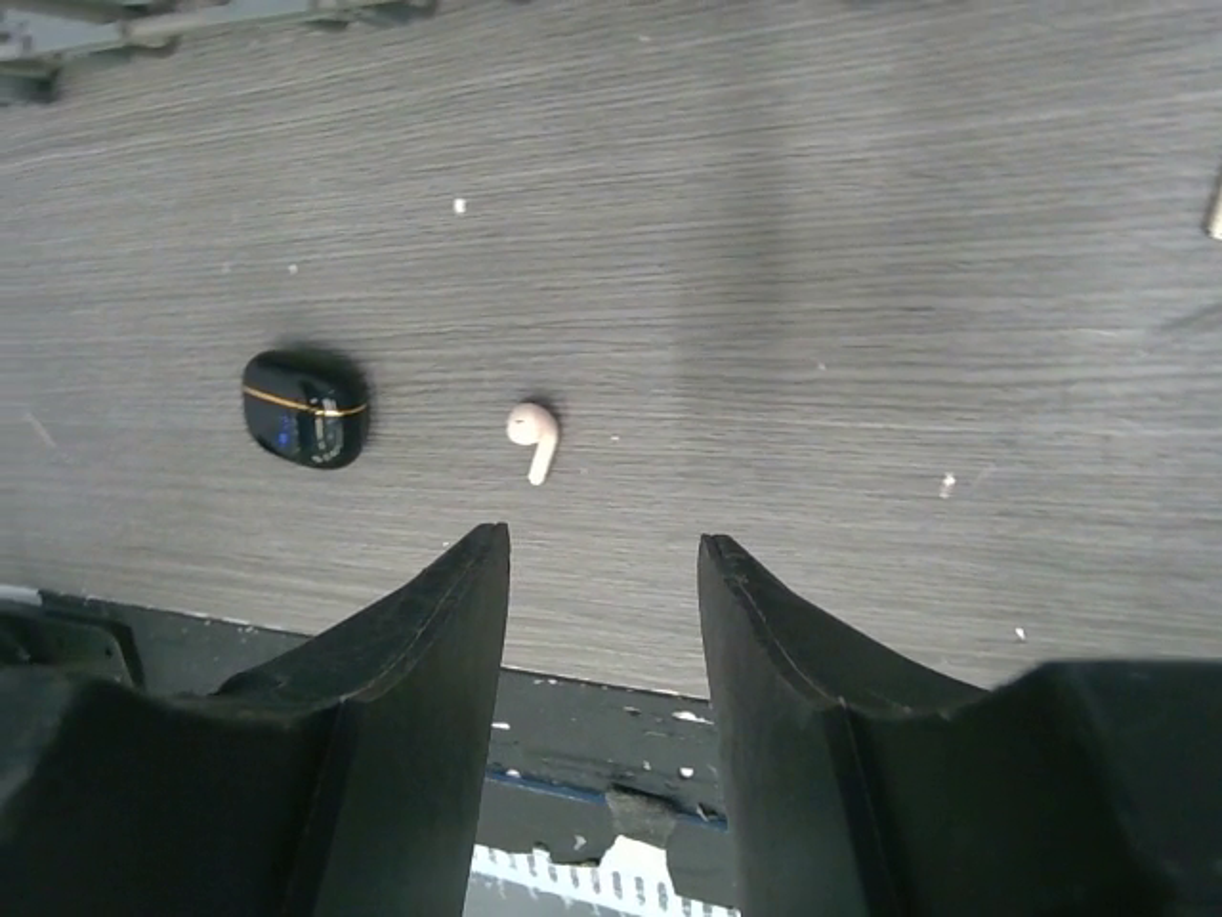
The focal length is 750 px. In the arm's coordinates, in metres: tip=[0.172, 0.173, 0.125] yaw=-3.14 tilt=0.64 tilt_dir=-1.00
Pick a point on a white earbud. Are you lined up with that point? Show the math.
White earbud: pixel (531, 425)
Where the gripper would land if lowered vertically: (731, 406)
Gap right in the picture ≈ -0.068 m
Gap up in the picture ≈ -0.011 m
Picture right, in the arm's axes = (cos(yaw), sin(yaw)) = (cos(-3.14), sin(-3.14)) = (-1.000, -0.002)
Picture up, in the arm's axes = (-sin(yaw), cos(yaw)) = (0.002, -1.000)
Move = gap right × picture right + gap up × picture up = -0.068 × (-1.000, -0.002) + (-0.011) × (0.002, -1.000) = (0.068, 0.011) m
Goal = tip + move = (0.172, 0.173) + (0.068, 0.011) = (0.240, 0.184) m
Length of the move = √(0.068² + 0.011²) = 0.069 m
Lined up (within 0.02 m)? 0.069 ≥ 0.02, so no
